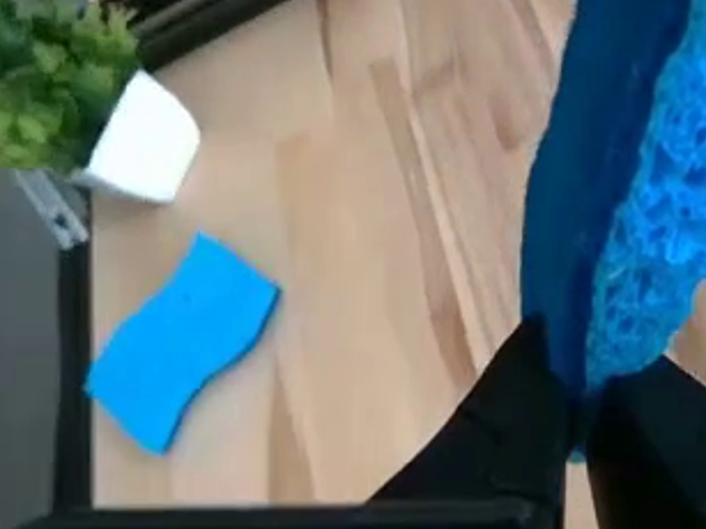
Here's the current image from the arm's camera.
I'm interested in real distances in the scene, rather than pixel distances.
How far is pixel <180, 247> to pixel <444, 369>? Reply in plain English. About 19.8cm, straight-line.
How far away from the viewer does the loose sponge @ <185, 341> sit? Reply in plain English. Roughly 43.0cm from the viewpoint.
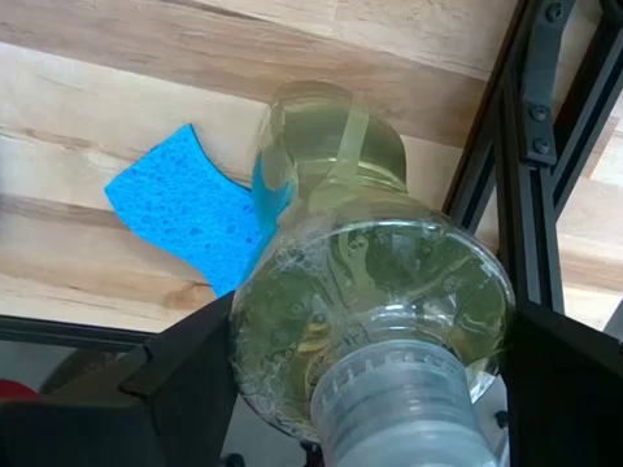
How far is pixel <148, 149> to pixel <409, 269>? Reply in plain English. About 21.7cm, straight-line.
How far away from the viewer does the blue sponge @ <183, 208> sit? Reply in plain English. Roughly 26.6cm from the viewpoint.
